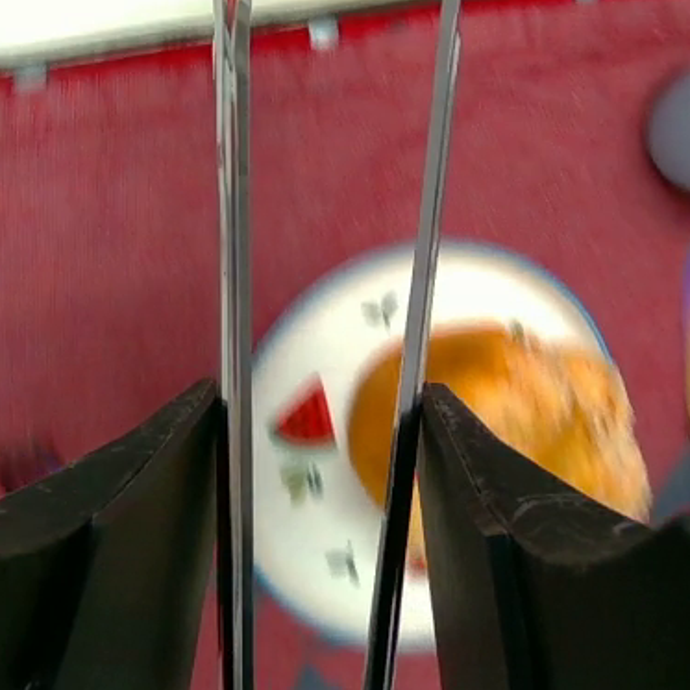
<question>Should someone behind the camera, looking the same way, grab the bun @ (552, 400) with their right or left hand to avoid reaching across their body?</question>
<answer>Right</answer>
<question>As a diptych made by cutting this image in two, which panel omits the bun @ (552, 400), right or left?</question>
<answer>Left</answer>
